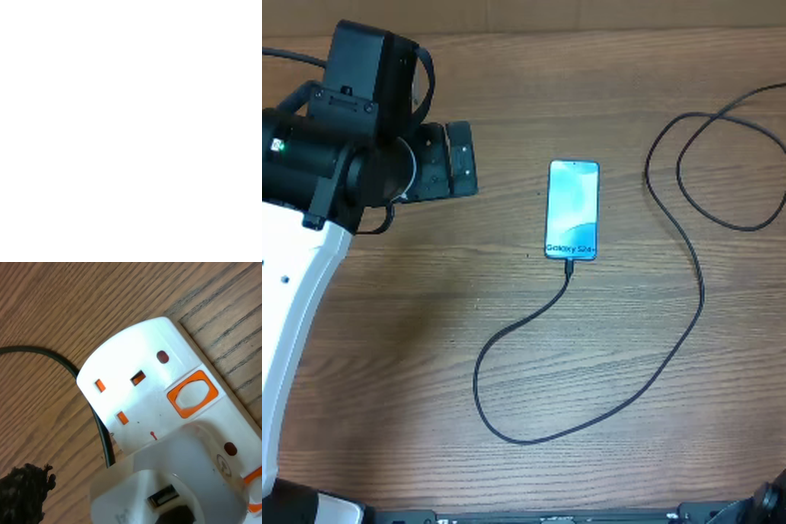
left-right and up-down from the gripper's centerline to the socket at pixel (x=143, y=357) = Left by 1 cm, up by 4 cm
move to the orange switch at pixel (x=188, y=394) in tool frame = Right by 1 cm, up by 2 cm, forward by 3 cm
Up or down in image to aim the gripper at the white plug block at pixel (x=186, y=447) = Up
